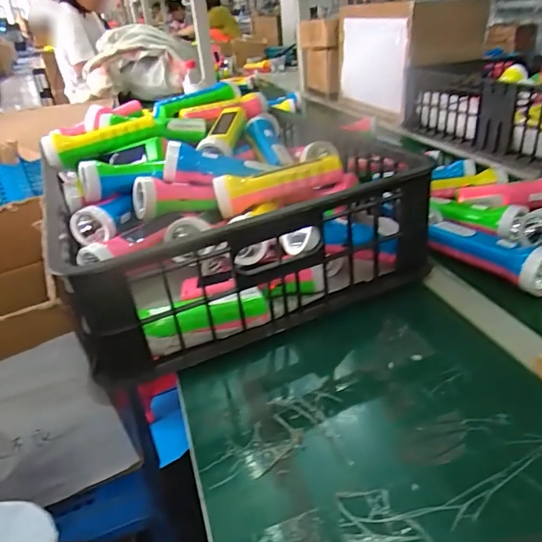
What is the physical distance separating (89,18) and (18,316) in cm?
212.7

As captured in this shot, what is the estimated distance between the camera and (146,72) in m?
1.713

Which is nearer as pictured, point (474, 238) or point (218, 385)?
point (218, 385)

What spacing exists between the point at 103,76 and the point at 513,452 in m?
1.723

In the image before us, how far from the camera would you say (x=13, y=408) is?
0.484 meters

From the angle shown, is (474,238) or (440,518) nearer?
(440,518)

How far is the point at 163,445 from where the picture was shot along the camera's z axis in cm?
132.3

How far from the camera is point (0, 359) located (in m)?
0.464

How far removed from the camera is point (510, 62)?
1.122 m

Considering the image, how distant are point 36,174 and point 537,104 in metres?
1.244

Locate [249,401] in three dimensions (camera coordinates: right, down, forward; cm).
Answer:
(-1.9, 11.7, 42.4)

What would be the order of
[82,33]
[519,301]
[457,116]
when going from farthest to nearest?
[82,33]
[457,116]
[519,301]

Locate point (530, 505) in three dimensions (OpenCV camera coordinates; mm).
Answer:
(170, 154, 310)

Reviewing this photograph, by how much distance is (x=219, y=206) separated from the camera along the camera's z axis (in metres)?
0.597

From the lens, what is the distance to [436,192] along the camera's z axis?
0.722 m

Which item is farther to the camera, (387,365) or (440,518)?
(387,365)

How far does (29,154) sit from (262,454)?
4.053ft

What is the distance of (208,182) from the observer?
2.047 feet

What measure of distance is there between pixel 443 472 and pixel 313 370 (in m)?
0.148

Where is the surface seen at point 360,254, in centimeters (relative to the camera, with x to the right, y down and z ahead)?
(9.9, -1.8, 52.2)

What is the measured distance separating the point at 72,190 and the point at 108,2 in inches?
76.73

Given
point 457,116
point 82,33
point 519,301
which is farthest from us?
point 82,33

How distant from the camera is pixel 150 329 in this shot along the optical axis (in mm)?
449
